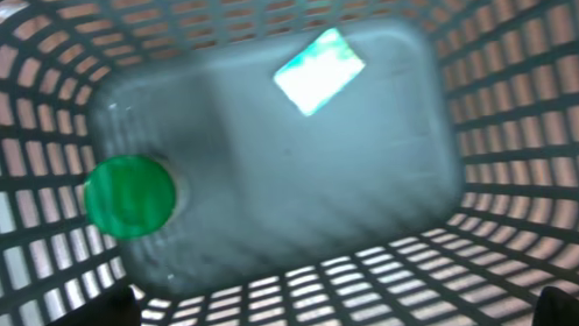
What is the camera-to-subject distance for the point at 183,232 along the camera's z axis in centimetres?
38.6

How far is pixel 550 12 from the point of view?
0.255 m

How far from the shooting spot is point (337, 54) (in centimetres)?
39.7

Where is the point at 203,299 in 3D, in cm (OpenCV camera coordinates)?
(-8.0, 12.9, 35.7)

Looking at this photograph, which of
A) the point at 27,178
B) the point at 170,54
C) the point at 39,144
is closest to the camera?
the point at 27,178

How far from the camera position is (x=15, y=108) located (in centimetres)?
27.8

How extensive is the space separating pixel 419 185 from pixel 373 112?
9.5 cm

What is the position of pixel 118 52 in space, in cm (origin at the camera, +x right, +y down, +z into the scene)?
(-14.8, -9.6, 34.3)

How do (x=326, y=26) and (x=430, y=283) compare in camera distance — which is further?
(x=326, y=26)

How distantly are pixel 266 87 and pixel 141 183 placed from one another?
16.0 centimetres

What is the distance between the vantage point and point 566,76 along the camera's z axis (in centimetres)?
25.3

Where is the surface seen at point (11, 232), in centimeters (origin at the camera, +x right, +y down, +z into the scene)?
(-17.3, 4.4, 24.6)

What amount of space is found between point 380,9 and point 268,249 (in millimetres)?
267

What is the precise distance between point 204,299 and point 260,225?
3.47 inches

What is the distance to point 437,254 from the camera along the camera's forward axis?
0.325 metres

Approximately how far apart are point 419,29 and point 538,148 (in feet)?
0.588

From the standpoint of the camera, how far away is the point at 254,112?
394mm

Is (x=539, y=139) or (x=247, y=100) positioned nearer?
(x=539, y=139)

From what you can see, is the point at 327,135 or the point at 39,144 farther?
the point at 327,135

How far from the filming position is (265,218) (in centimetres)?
39.1

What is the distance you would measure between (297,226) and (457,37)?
24.5 centimetres

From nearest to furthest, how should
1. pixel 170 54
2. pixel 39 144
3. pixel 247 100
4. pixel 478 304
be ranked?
pixel 478 304
pixel 39 144
pixel 170 54
pixel 247 100

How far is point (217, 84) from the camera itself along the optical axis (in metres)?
0.392
